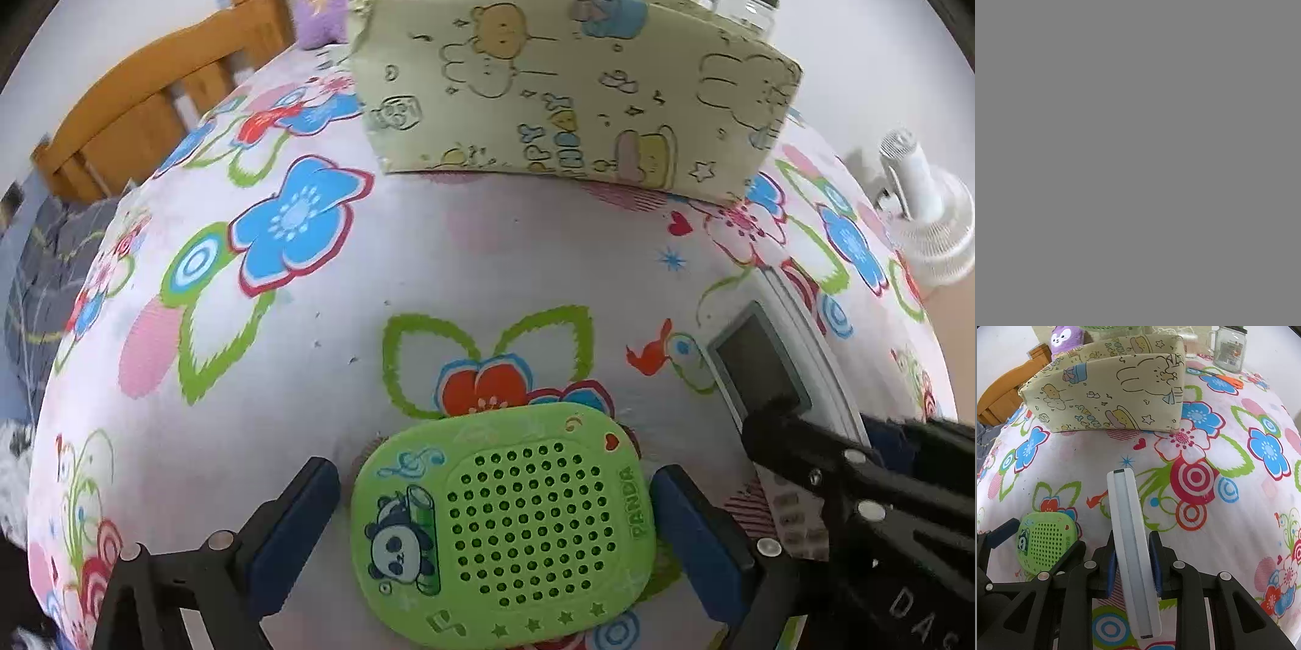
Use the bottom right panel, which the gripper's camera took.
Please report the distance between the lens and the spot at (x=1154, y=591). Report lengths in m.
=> 0.072
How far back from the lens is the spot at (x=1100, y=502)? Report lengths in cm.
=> 14.9
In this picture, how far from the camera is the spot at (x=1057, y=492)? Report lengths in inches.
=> 6.3
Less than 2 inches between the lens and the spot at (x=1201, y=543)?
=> No
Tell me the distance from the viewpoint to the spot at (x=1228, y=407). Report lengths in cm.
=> 18.6
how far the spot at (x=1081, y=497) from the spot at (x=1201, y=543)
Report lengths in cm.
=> 12.6
